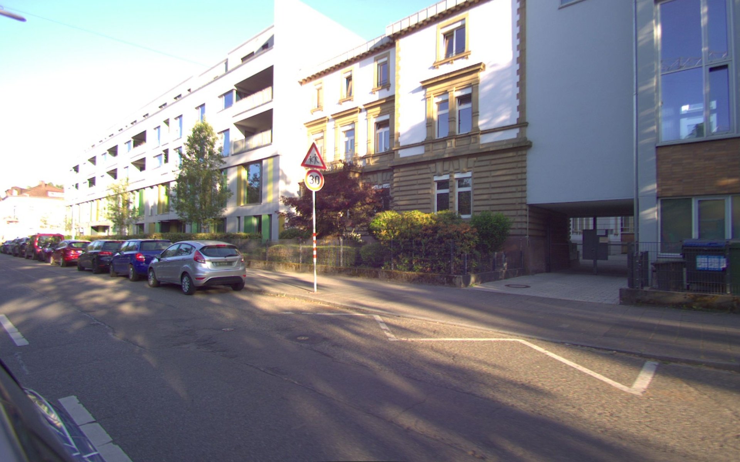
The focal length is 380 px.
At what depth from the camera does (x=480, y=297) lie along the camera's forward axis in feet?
33.2

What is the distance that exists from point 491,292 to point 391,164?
10.8 m

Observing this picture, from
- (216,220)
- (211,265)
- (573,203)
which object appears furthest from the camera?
(216,220)

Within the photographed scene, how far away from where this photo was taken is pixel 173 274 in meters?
11.0

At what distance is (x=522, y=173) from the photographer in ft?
51.9

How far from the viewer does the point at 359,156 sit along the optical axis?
2251 cm

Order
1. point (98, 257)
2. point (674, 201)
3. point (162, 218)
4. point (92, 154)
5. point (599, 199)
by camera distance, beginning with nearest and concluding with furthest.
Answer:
1. point (674, 201)
2. point (599, 199)
3. point (98, 257)
4. point (162, 218)
5. point (92, 154)

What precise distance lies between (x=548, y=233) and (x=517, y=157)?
4.18m

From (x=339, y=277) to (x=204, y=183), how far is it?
16272 millimetres

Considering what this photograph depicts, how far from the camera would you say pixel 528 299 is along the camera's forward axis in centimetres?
966

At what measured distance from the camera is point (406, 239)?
13.3 meters

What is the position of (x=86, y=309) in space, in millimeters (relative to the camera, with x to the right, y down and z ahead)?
(-5733, 1609, 7946)

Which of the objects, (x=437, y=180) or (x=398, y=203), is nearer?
(x=437, y=180)

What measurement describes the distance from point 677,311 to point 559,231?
11.9m

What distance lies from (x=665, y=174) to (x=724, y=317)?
5748 mm

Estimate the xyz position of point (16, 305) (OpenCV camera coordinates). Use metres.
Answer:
(-7.70, 1.62, 8.50)

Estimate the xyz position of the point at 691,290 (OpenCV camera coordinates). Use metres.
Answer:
(6.80, 1.23, 7.99)

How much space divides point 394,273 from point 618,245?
9.46 m

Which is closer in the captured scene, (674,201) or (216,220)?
(674,201)

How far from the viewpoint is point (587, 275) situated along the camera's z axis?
52.1 ft

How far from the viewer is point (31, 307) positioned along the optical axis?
8.27m

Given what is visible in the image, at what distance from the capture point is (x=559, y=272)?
17.2 m

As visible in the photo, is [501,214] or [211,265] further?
[501,214]
